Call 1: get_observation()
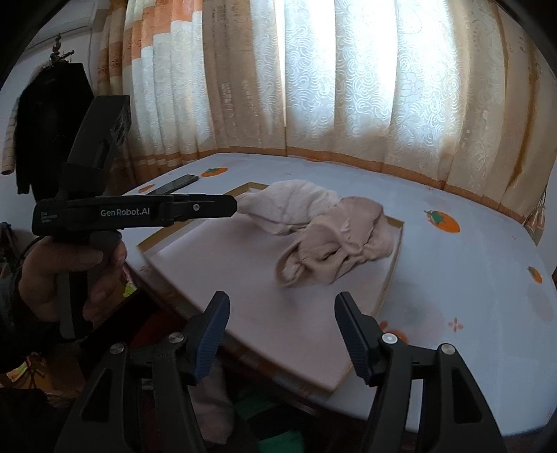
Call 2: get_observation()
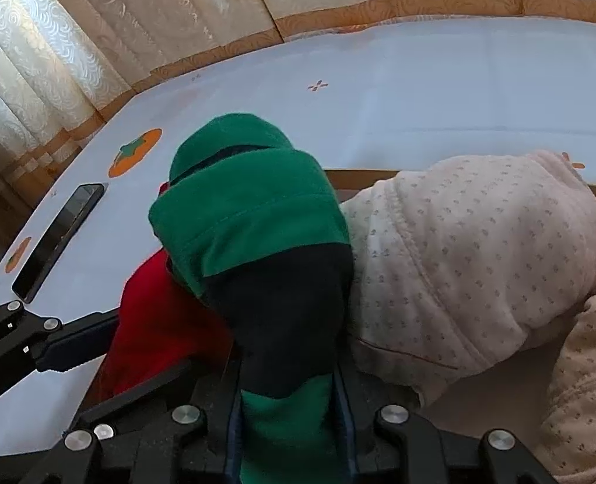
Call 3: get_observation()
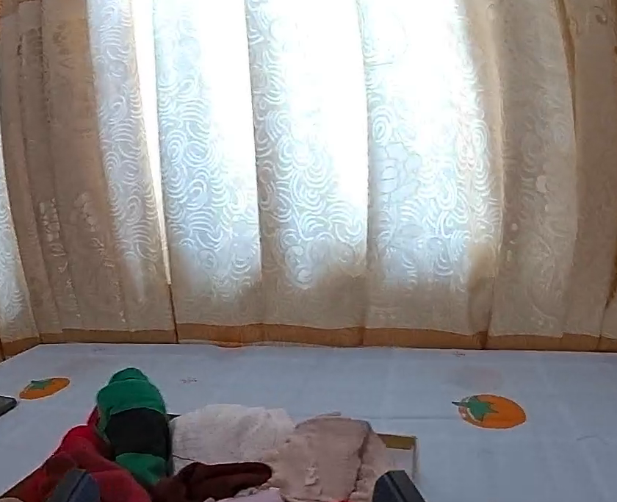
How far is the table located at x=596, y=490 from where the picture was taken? 31.4 centimeters
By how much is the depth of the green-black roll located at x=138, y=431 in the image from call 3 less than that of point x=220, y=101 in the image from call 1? 30.8 centimeters
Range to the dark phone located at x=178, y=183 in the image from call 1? 51.9 centimeters
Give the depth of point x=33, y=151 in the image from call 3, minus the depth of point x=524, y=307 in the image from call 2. 65.9 centimeters
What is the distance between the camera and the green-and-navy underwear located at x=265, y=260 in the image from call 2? 8.8 centimeters
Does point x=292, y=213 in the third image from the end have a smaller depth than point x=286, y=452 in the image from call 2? no
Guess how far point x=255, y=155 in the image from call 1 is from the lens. 70.5 centimeters
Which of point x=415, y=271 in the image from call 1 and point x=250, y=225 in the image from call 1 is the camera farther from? point x=250, y=225 in the image from call 1
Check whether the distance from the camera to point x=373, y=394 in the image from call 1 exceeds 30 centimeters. no
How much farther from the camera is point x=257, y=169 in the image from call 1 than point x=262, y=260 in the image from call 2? 47.9 centimeters
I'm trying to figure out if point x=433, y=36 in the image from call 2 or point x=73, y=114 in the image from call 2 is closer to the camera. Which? point x=433, y=36 in the image from call 2
